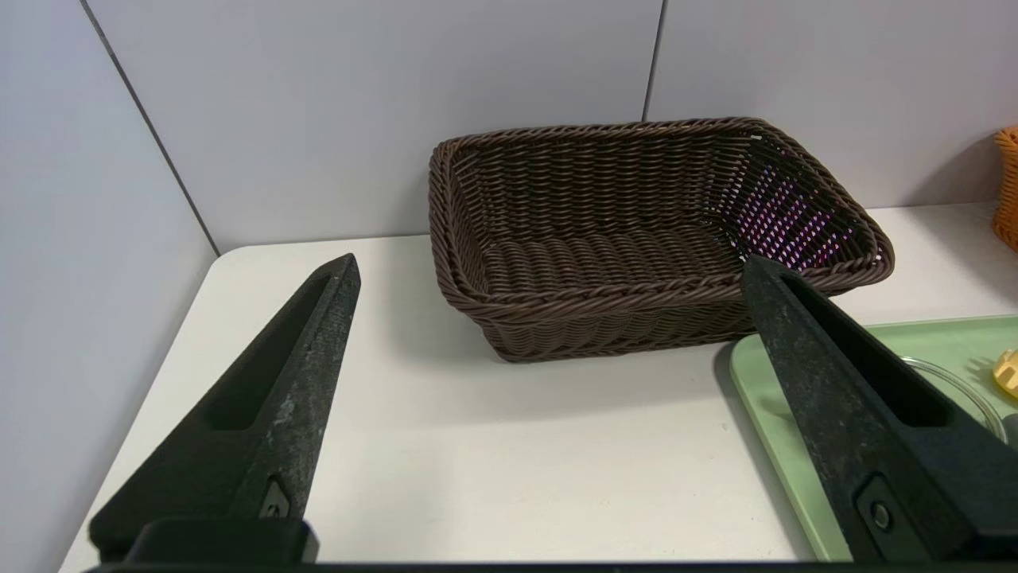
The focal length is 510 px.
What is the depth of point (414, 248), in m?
0.492
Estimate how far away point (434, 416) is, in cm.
36.0
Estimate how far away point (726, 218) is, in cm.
47.6
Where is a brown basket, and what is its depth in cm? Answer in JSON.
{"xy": [637, 238], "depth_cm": 47.9}
